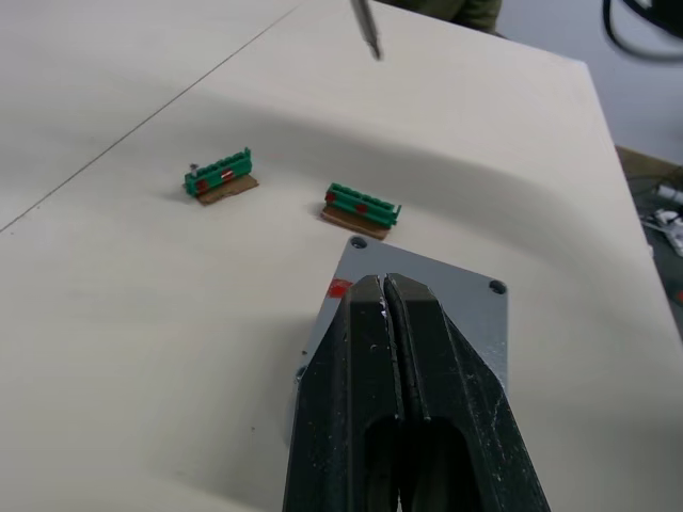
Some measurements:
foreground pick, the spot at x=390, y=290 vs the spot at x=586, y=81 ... The spot at x=390, y=290
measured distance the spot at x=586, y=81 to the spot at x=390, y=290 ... 57 cm
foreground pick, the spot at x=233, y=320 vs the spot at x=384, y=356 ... The spot at x=384, y=356
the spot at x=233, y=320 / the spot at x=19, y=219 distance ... 13 cm
